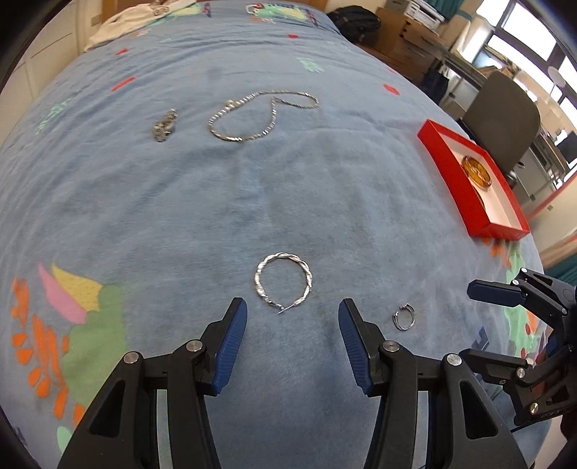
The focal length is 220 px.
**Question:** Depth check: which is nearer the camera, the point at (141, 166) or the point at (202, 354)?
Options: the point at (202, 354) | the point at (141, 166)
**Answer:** the point at (202, 354)

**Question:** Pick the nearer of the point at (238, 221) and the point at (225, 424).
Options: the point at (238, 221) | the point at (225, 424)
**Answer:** the point at (225, 424)

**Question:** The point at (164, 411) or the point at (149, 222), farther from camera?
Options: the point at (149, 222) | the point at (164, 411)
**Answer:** the point at (149, 222)

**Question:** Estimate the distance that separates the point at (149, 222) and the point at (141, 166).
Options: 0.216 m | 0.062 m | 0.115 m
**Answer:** 0.062 m

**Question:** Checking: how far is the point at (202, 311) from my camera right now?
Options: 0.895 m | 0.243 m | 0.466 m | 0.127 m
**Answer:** 0.127 m

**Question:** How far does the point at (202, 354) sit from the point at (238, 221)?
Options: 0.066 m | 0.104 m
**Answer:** 0.104 m

